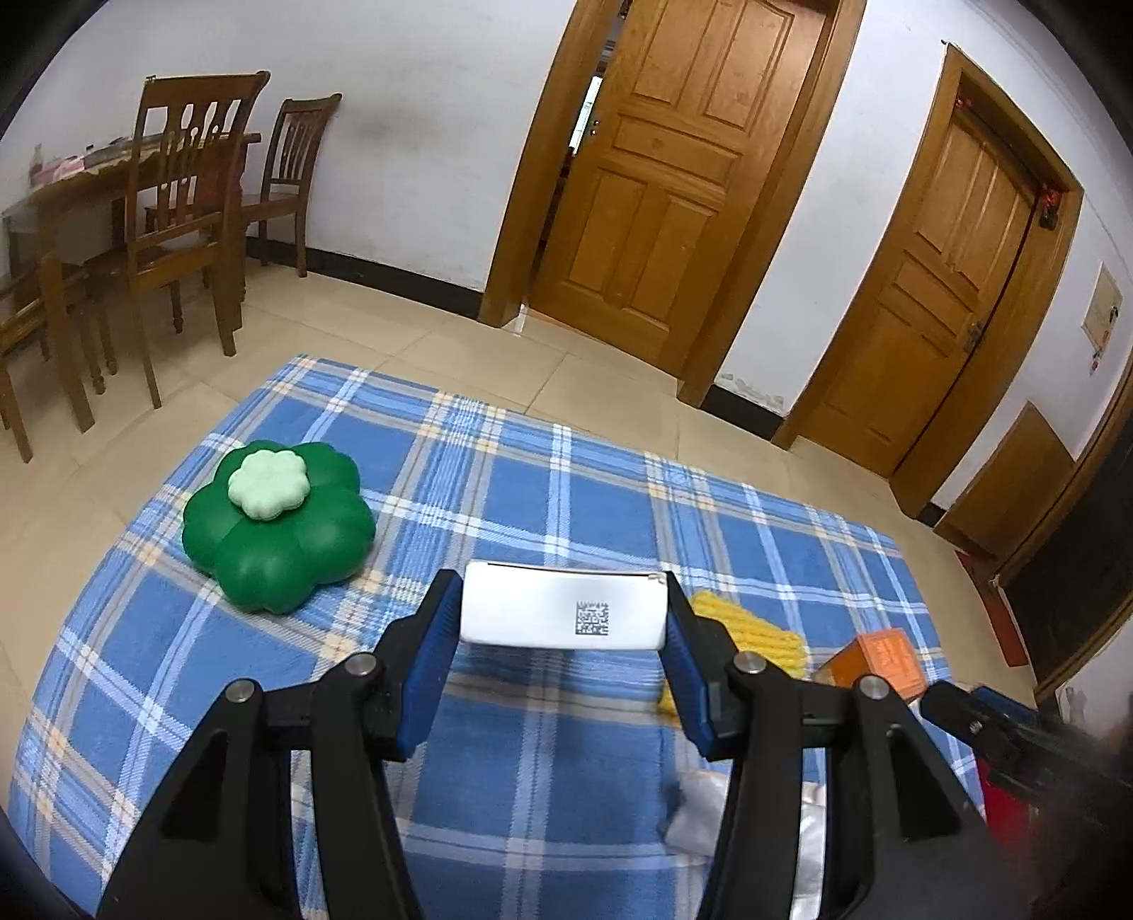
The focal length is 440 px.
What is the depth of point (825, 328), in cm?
138.0
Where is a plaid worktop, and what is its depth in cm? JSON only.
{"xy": [539, 496], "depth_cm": 25.1}
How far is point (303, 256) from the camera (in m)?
1.617
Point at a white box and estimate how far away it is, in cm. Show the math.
Position in the image: (564, 613)
Edges: (461, 601), (667, 615)
Span in pixels = sqrt((667 - 461)**2 + (615 - 601)**2) = 206 px
True span ~ 4.9 cm
Distance = focal length * true span / span in pixels = 440 * 4.9 / 206 = 10.5 cm
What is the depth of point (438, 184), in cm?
142.2
